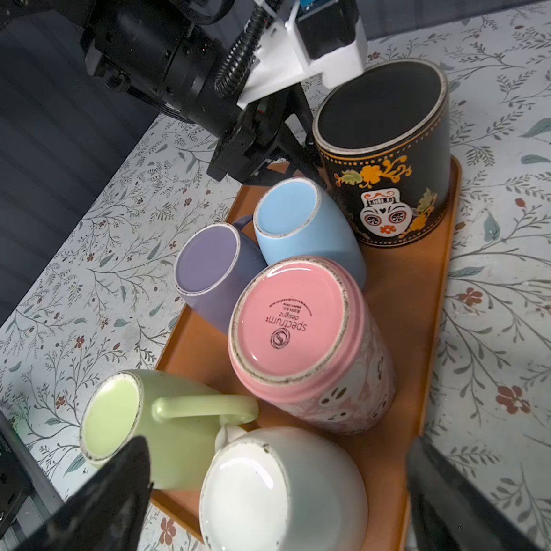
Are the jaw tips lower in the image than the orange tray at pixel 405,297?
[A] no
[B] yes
B

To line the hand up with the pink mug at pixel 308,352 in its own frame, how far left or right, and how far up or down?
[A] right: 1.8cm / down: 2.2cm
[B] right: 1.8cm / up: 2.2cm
A

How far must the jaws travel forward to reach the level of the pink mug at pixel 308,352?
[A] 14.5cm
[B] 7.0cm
B

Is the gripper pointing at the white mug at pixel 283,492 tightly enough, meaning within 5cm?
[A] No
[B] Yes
A

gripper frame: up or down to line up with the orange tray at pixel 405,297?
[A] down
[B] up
A

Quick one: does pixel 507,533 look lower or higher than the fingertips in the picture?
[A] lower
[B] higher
A

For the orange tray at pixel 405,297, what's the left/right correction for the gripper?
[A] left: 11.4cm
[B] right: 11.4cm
B

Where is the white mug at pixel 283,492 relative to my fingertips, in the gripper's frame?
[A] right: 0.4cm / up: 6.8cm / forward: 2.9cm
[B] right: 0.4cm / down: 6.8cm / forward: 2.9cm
B

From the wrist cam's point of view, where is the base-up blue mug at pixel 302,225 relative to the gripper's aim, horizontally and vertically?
right: 2.0cm / up: 1.5cm

